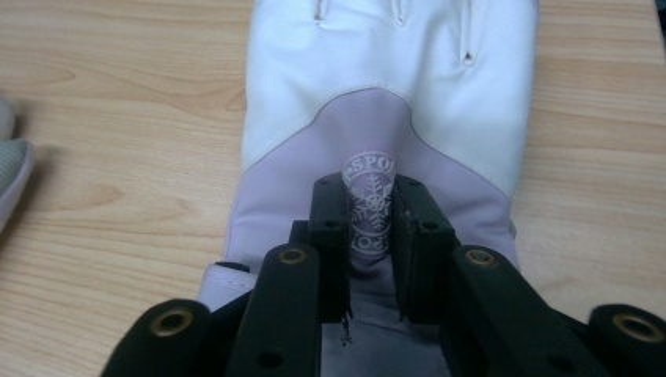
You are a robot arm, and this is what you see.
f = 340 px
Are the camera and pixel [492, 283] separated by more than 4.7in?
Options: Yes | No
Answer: No
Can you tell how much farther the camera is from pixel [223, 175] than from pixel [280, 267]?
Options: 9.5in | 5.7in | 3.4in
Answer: 3.4in
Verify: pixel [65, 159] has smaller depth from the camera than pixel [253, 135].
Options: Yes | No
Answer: No
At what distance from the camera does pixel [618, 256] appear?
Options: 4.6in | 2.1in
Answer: 4.6in
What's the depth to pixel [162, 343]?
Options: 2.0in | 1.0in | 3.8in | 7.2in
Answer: 2.0in
